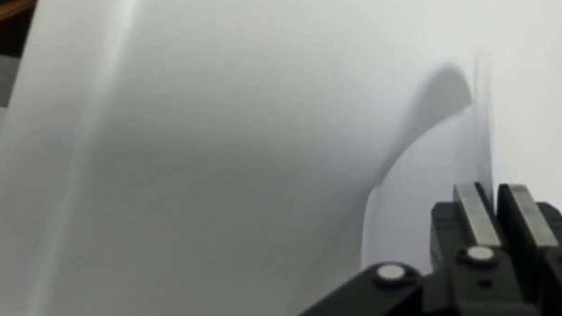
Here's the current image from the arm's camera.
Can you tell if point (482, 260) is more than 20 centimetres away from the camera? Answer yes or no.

no

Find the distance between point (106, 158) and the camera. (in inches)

6.1 inches, roughly.

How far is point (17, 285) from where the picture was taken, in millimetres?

Depth: 161 millimetres.

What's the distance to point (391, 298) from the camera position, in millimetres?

Estimated at 110 millimetres.

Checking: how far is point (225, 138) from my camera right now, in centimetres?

Depth: 17.9 centimetres.

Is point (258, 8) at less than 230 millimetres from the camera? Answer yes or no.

yes

